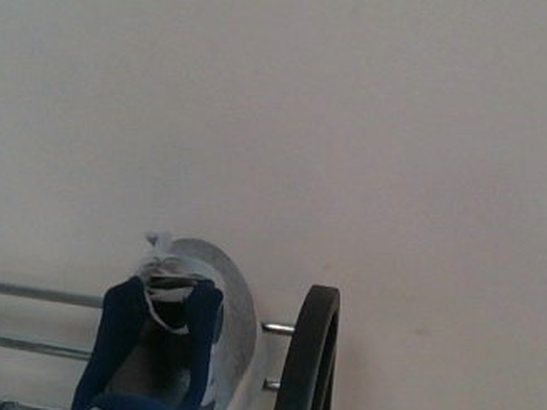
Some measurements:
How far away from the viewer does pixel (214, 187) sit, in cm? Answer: 49.7cm
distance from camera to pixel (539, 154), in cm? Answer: 45.1cm
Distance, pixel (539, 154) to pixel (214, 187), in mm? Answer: 225mm
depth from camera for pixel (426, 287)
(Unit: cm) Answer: 50.4cm
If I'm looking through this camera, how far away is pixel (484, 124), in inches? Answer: 17.6in
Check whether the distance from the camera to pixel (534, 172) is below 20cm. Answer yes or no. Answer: no
